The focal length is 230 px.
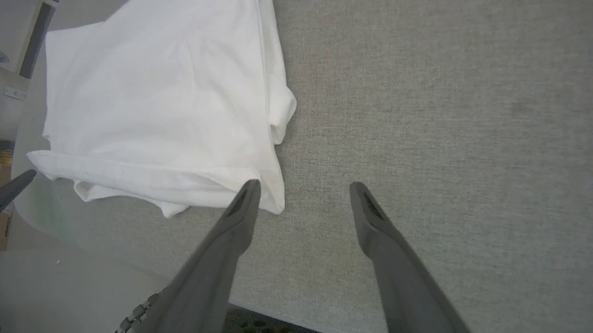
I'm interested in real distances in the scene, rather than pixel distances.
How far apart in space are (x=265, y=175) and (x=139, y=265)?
0.569ft

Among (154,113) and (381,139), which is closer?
(381,139)

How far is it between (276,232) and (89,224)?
0.252 metres

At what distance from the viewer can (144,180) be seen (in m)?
0.193

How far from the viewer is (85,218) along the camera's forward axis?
10.46 inches

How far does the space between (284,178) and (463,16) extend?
0.151m

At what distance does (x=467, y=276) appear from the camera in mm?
122

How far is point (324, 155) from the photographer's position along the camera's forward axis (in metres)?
0.154

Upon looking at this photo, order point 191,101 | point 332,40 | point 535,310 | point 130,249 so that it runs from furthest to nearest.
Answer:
1. point 130,249
2. point 191,101
3. point 332,40
4. point 535,310

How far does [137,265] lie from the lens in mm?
223

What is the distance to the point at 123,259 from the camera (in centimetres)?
23.3

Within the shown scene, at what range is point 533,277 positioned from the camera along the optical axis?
0.112 metres

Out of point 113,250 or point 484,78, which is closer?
point 484,78

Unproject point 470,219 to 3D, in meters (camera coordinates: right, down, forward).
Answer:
(0.095, 0.029, 0.122)

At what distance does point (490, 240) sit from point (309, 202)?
103mm

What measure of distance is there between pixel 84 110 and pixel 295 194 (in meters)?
0.283

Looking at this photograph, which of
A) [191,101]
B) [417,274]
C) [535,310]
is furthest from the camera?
[191,101]

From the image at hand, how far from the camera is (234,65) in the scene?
173 mm

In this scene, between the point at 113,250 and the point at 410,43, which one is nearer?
the point at 410,43

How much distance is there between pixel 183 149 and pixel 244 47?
9.9 cm

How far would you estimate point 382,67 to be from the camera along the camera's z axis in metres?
0.145

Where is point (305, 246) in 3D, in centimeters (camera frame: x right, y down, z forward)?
(0.6, 5.6, 15.7)

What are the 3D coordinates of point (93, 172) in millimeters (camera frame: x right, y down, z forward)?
(-202, 7, 220)
